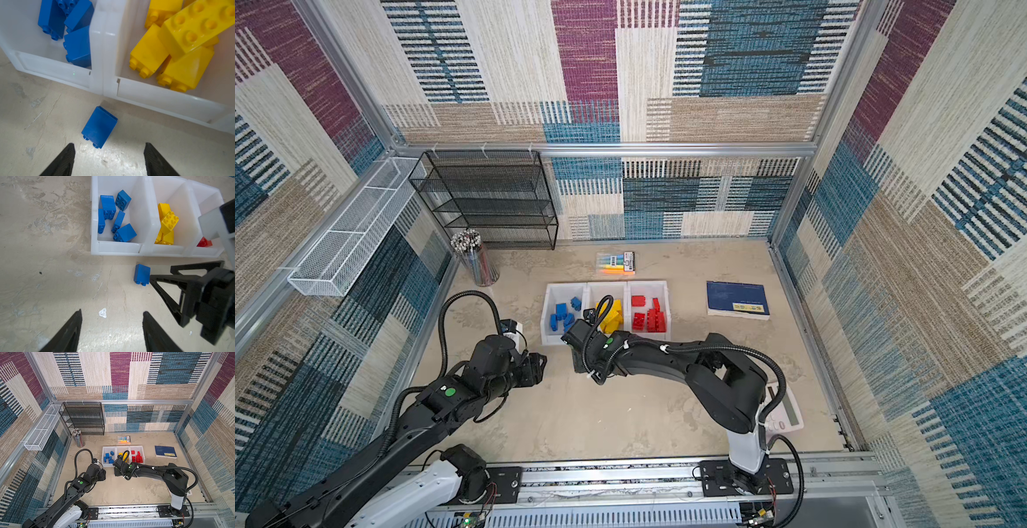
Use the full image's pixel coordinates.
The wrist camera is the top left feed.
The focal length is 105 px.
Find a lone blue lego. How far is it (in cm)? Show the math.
Pixel: (99, 126)
Endpoints: (90, 140), (108, 112)
Size in the image = √((108 − 90)² + (140 − 112)²) = 33 px
Real size ≈ 4.0 cm
Distance from the camera = focal length × real size ÷ size in the image = 105 × 4.0 ÷ 33 = 12.7 cm
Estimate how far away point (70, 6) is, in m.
0.14
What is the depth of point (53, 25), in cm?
14.2
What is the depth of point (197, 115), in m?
0.10
